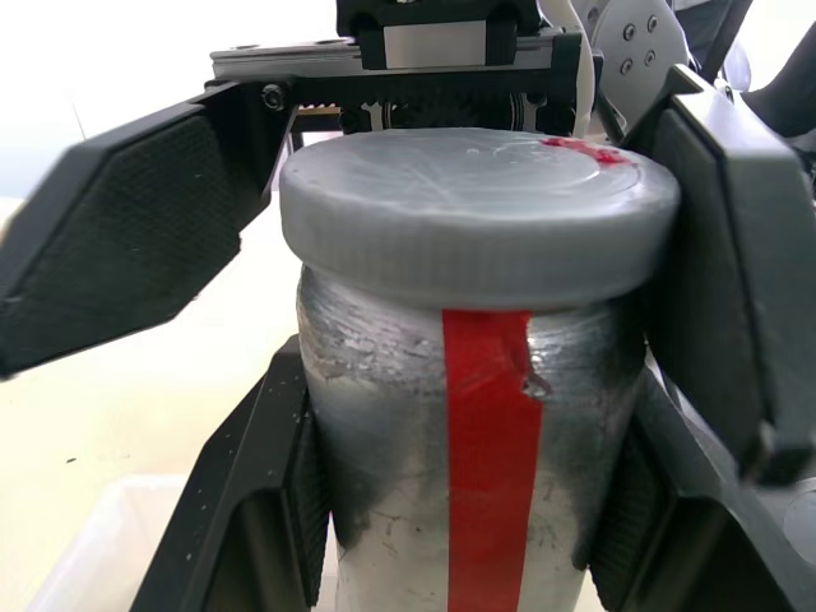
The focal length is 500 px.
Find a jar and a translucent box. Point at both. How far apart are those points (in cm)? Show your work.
Jar: at (472, 446), depth ≈ 5.7 cm
Translucent box: at (78, 560), depth ≈ 19.6 cm
Difference across the image ≈ 16.0 cm
Depth difference = 19.6 - 5.7 = 13.9 cm
Total distance = √(difference across the image² + depth difference²) = √(16.0² + 13.9²) = 21.2 cm
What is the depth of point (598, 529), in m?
0.07
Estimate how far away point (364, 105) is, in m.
0.10
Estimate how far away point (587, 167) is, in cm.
6.2
